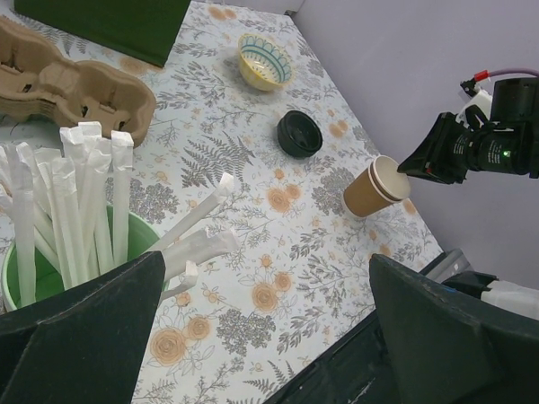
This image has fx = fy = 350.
I need to center on the brown pulp cup carrier at (33, 80). Shift left or right? Reply in plain English.
Going by the photo, left.
What's the depth of the brown pulp cup carrier at (33, 80) in this frame? Reply in plain English.
The brown pulp cup carrier at (33, 80) sits about 41.6 centimeters away.
